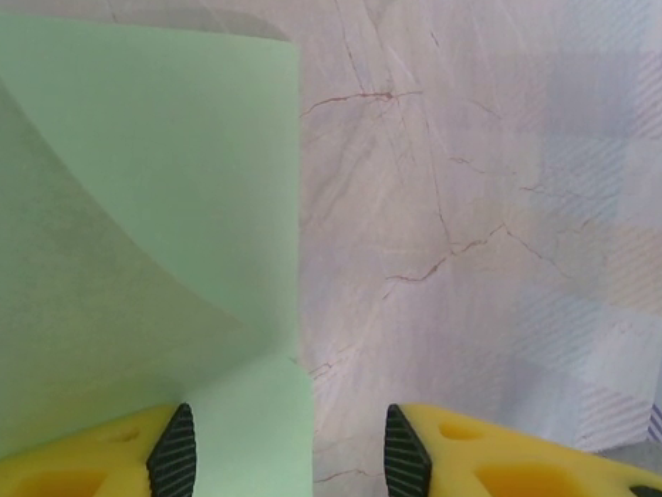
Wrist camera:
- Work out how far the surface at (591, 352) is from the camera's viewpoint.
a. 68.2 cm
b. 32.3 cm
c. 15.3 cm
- b.
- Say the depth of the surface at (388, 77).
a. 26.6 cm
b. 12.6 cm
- b.
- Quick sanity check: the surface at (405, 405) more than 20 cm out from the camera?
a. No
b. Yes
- a.
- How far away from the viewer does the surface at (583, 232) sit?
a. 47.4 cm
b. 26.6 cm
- b.
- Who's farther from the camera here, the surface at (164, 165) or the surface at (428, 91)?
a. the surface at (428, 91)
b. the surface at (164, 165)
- a.
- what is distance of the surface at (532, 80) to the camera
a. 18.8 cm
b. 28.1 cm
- a.
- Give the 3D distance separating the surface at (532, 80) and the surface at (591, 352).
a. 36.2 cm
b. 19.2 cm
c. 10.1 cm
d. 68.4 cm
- b.
